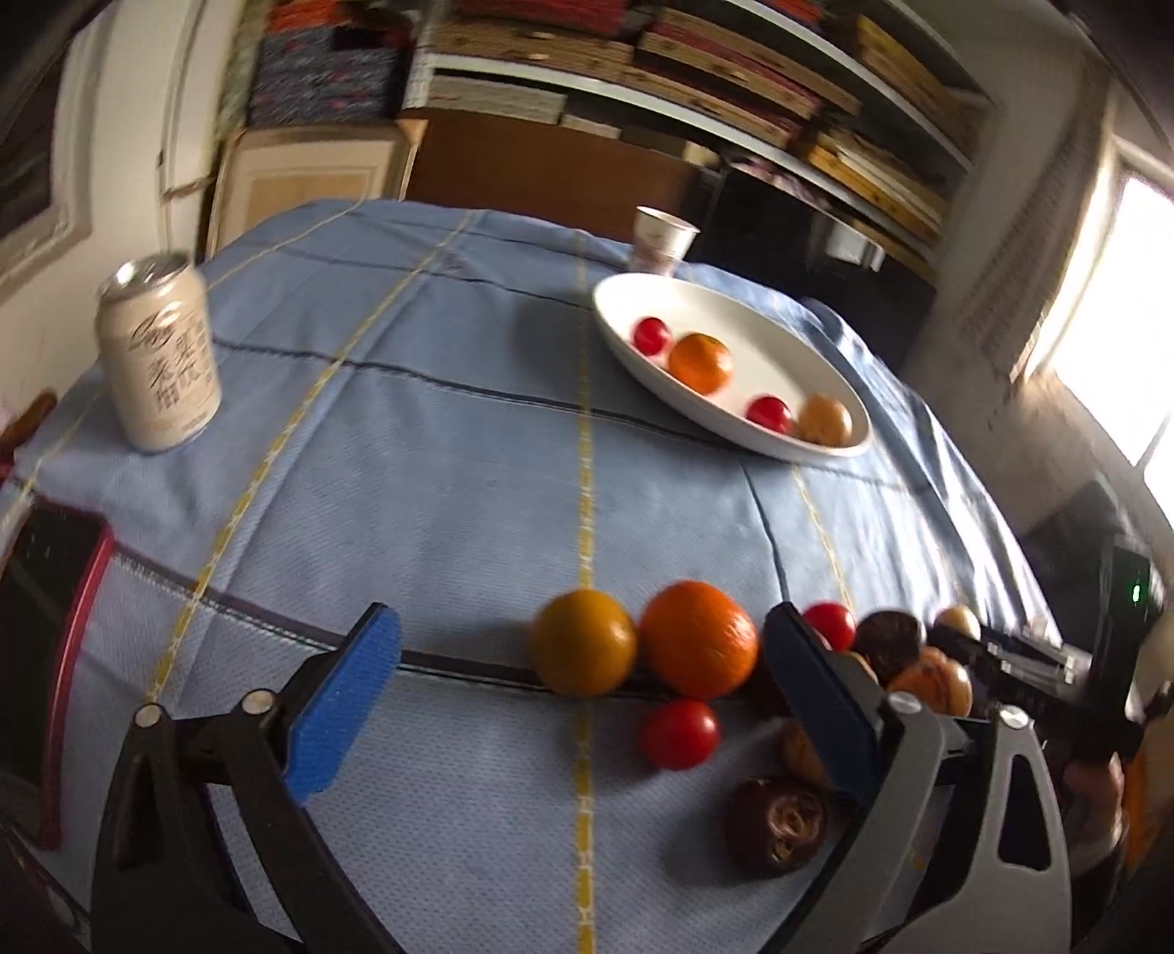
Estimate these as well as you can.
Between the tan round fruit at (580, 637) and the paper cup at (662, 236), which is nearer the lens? I'd say the tan round fruit.
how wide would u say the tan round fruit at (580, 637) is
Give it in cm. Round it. I'd put it at 4 centimeters.
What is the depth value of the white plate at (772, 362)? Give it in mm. 417 millimeters from the camera.
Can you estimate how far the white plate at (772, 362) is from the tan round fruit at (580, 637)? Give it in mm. Looks like 382 millimeters.
